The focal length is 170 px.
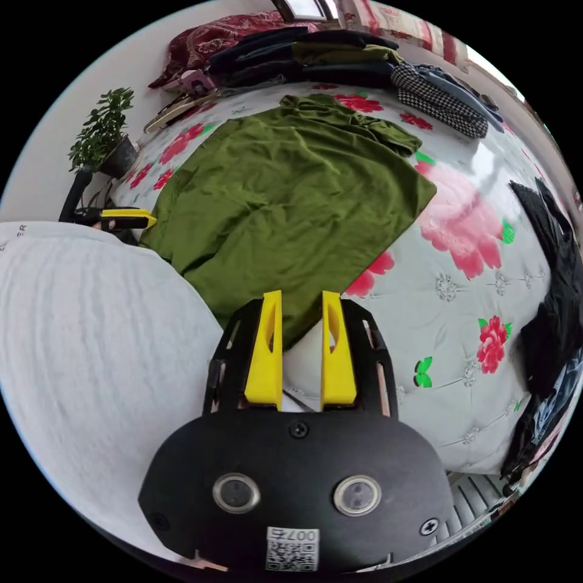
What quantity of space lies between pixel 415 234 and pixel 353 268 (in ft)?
0.322

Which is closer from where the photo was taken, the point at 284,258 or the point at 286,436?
the point at 286,436

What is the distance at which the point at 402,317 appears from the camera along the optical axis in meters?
0.166

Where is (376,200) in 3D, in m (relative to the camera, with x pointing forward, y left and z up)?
(0.186, -0.111, 0.126)

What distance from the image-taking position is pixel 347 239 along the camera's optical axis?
0.618 ft

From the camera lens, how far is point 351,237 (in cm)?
18.8

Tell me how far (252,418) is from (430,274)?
0.224 m

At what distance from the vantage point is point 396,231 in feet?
0.584

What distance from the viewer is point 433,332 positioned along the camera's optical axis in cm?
15.4

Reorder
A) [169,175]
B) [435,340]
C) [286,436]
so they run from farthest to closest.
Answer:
1. [169,175]
2. [435,340]
3. [286,436]

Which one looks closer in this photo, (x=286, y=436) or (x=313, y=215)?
(x=286, y=436)

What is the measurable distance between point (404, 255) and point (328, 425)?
7.86 inches

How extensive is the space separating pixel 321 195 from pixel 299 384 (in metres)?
0.240

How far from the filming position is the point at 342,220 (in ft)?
0.626

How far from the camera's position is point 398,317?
0.167 meters

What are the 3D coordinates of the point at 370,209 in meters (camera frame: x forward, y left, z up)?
(0.186, -0.100, 0.111)

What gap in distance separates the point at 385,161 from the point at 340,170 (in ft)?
0.253

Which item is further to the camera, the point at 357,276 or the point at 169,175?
the point at 169,175

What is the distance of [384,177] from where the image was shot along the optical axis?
0.600 ft

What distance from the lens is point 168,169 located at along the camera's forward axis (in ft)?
1.093

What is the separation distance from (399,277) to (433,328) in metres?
0.073

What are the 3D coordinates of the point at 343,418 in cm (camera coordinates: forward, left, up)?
(4.6, -1.7, -3.9)

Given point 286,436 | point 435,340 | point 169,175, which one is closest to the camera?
point 286,436
